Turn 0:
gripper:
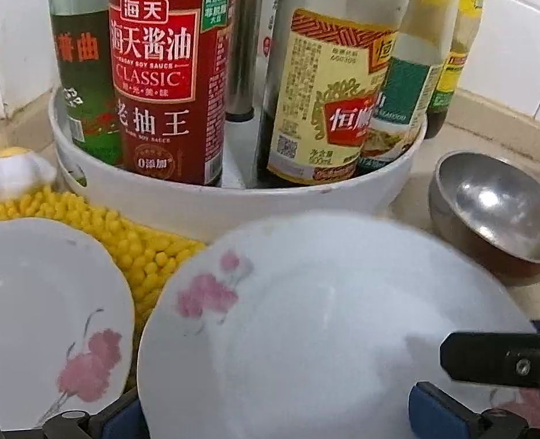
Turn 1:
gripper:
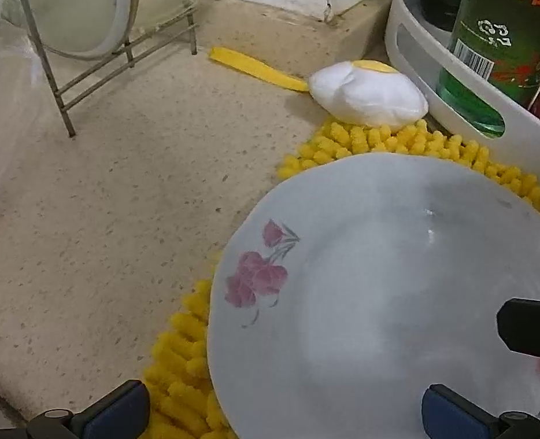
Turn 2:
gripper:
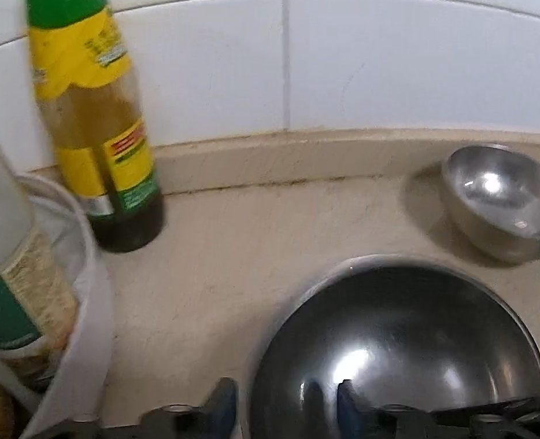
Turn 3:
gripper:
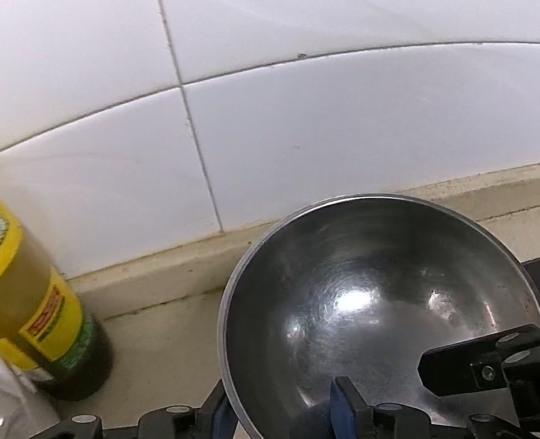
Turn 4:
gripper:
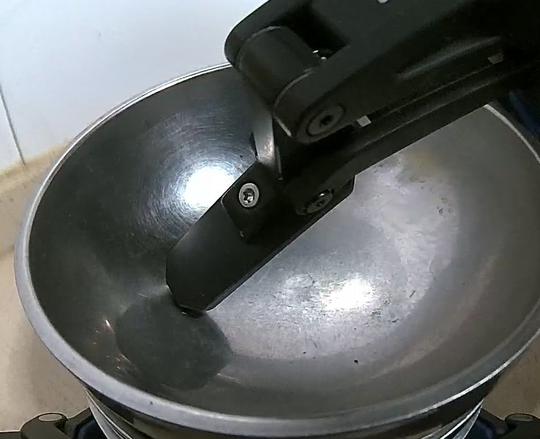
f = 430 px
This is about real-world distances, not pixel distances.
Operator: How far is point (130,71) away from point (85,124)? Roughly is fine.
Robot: 42 mm
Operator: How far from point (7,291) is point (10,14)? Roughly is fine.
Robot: 151 mm
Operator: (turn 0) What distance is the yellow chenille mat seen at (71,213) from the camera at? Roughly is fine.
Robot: 260 mm
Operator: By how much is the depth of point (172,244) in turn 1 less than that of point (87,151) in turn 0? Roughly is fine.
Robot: 67 mm
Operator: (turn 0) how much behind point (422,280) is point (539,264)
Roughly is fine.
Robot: 58 mm
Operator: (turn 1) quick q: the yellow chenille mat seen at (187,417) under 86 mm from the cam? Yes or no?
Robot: no
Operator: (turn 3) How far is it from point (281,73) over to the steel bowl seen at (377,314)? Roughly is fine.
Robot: 151 mm
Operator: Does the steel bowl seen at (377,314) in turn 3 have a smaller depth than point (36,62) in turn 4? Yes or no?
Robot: yes
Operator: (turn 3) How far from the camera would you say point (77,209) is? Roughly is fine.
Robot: 274 mm
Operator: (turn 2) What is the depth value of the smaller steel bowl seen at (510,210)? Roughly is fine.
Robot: 322 mm
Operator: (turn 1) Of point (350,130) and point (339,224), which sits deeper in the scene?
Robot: point (350,130)
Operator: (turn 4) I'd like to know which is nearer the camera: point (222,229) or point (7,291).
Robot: point (222,229)
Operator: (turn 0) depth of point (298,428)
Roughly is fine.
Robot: 129 mm
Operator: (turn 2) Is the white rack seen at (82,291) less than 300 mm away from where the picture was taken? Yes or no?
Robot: yes
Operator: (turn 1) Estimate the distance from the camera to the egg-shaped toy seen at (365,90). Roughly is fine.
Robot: 219 mm
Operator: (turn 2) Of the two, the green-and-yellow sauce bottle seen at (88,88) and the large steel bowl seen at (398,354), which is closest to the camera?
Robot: the large steel bowl
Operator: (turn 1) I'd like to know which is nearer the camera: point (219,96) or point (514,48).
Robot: point (514,48)
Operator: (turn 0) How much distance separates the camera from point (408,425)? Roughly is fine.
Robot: 134 mm
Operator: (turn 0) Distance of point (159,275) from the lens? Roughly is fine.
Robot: 233 mm
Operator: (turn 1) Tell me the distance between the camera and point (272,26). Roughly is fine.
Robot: 283 mm
